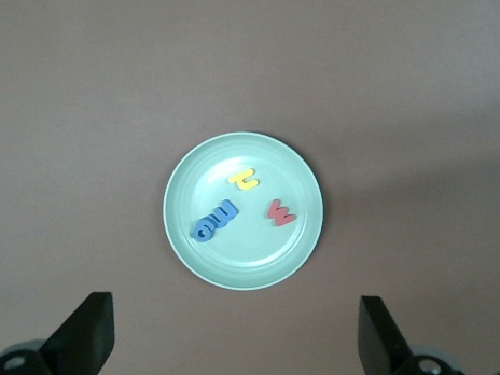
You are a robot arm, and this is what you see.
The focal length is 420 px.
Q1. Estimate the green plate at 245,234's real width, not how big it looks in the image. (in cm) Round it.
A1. 20 cm wide.

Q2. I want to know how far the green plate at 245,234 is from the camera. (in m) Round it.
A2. Close to 0.54 m.

